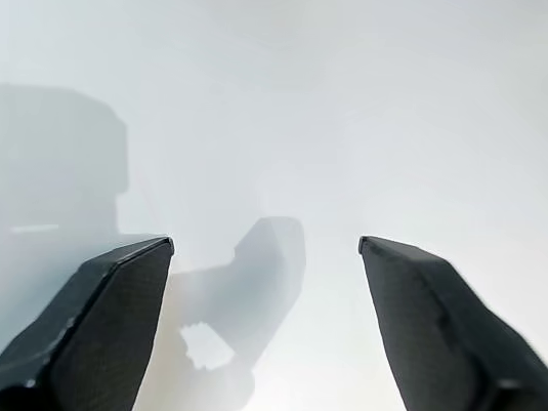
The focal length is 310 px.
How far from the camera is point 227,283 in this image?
114 millimetres

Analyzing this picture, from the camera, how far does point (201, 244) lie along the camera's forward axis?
113 mm

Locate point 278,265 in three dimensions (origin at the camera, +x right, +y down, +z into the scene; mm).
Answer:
(2, 25, 126)

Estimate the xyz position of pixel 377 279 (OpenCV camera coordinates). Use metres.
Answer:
(0.030, 0.022, 0.091)

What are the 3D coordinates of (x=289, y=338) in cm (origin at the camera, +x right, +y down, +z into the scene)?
(0.6, 5.2, 11.9)

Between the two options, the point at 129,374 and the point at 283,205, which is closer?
the point at 129,374

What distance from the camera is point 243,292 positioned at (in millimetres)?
116

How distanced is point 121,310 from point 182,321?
0.037 metres

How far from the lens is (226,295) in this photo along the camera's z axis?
113 millimetres

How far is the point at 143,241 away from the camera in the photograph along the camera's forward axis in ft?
0.309

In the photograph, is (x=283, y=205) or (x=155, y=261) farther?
(x=283, y=205)

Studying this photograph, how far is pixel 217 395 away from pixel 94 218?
7.1 cm

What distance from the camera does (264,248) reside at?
0.125m

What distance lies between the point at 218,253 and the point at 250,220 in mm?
19

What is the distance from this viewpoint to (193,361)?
0.100m

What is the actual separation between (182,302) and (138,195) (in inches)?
1.55

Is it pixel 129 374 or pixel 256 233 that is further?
pixel 256 233

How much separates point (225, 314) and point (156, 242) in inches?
1.61

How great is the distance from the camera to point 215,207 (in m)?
0.120

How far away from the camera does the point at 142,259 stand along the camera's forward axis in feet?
0.261
